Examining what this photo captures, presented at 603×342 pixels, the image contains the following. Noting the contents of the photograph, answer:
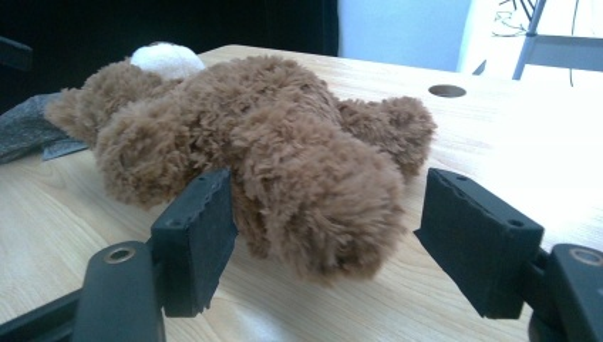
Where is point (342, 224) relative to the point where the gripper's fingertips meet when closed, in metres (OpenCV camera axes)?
(0.008, 0.016, 0.015)

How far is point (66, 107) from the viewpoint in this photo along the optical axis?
0.844 feet

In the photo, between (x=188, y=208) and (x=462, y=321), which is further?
(x=462, y=321)

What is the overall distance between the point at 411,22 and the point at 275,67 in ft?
5.55

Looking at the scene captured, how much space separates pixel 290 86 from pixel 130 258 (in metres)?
0.15

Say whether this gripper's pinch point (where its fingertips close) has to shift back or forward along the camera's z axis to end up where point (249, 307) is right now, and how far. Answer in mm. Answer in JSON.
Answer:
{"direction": "forward", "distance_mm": 77}

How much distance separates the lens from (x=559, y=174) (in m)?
0.27

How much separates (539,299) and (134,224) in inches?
10.85

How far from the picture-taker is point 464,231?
7.7cm

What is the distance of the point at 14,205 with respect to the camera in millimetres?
295

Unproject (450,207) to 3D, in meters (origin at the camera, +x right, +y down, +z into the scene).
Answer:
(0.040, 0.010, 0.083)

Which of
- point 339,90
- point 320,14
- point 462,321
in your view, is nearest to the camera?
point 462,321

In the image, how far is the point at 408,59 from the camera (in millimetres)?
1710

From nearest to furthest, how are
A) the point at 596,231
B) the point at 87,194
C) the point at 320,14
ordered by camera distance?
the point at 596,231 < the point at 87,194 < the point at 320,14

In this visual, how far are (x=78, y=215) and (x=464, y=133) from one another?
39.6cm

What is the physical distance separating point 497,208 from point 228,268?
18.2 centimetres

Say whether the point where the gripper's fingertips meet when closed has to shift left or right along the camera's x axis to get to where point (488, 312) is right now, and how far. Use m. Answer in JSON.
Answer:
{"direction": "right", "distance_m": 0.034}

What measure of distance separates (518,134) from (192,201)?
370 mm

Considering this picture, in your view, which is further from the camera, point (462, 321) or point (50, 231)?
point (50, 231)

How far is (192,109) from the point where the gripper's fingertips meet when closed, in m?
0.11

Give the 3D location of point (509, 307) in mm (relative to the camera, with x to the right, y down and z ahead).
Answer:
(47, 31, 69)

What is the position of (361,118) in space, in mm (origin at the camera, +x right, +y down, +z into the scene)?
(46, -39, 231)

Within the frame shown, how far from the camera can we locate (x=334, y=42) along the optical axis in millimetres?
1743

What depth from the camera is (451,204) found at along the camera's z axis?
82 mm

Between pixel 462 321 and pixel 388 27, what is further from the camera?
pixel 388 27

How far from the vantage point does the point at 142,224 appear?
0.854ft

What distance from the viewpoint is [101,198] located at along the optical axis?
293 millimetres
